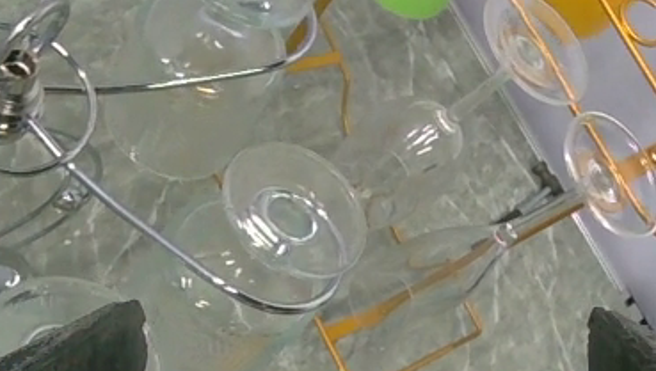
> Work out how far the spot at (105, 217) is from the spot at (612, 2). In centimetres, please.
39.8 centimetres
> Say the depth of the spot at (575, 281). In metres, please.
0.829 metres
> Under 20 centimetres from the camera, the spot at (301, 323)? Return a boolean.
False
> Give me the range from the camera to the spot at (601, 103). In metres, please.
0.866 metres
